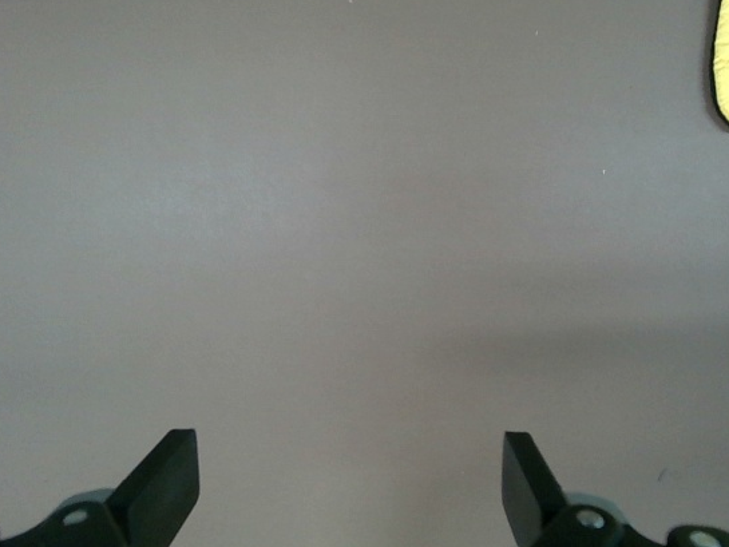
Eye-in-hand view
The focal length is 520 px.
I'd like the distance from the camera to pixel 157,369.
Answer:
It's roughly 63.6 cm from the lens.
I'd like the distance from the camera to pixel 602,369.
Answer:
It's roughly 61.1 cm from the lens.
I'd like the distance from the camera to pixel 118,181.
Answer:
It's roughly 62.2 cm from the lens.
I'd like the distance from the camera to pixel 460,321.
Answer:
It's roughly 61.4 cm from the lens.
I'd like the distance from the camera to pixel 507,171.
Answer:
It's roughly 60.1 cm from the lens.
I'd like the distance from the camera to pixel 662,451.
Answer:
It's roughly 61.5 cm from the lens.
